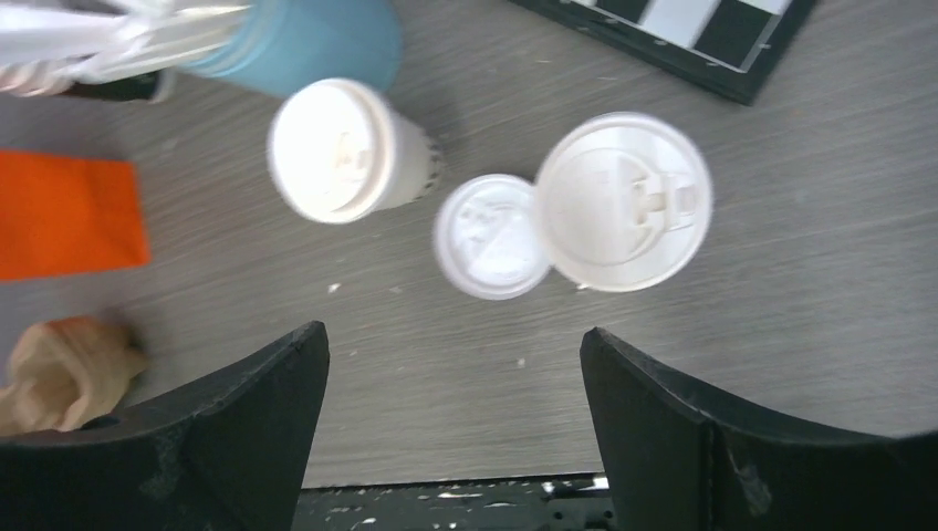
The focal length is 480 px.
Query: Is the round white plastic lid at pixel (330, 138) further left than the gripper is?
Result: Yes.
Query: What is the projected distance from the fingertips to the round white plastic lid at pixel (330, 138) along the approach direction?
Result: 0.165m.
